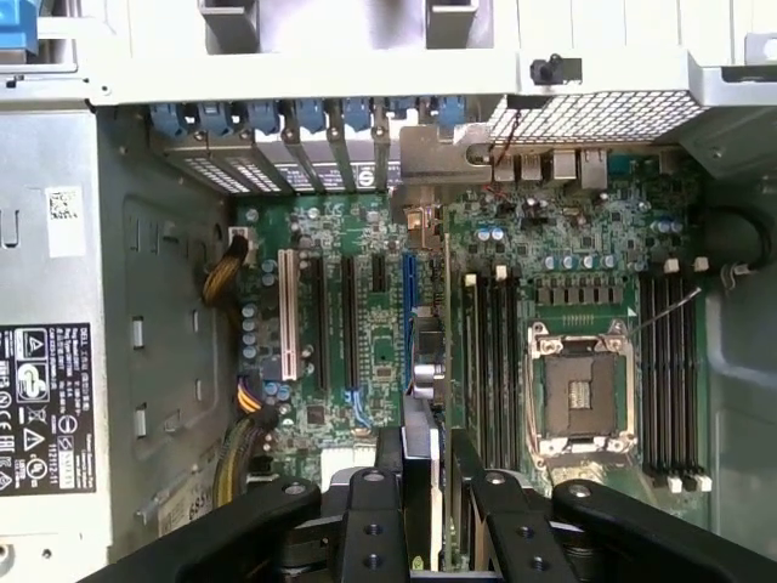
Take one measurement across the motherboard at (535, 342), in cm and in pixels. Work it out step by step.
Actual size ≈ 31.8 cm
Edges: (240, 349), (703, 339)
Apparent size = √((703 − 240)² + (349 − 339)²) = 463 px
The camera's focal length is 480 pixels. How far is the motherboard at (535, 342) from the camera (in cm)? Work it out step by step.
Distance = focal length × actual size ÷ apparent size = 480 × 31.8 ÷ 463 = 33.0 cm
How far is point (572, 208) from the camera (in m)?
0.33
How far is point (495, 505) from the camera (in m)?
0.09
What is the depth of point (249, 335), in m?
0.32
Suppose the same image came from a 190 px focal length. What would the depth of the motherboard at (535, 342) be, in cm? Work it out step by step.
Distance = focal length × actual size ÷ apparent size = 190 × 31.8 ÷ 463 = 13.0 cm
